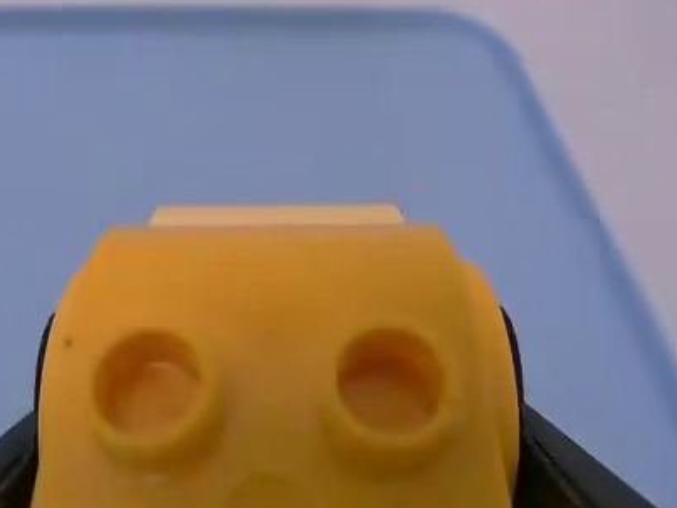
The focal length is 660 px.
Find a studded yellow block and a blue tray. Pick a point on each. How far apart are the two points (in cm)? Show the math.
Studded yellow block: at (279, 406), depth: about 6.3 cm
Blue tray: at (29, 128), depth: about 25.1 cm
Difference in the image plane: about 10.6 cm
Depth difference = 25.1 - 6.3 = 18.8 cm
Distance = sqrt(difference in the image plane^2 + depth difference^2) = sqrt(10.6^2 + 18.8^2) = 21.6 cm
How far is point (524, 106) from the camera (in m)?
0.303
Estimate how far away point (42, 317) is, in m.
0.211
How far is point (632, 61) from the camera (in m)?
0.342
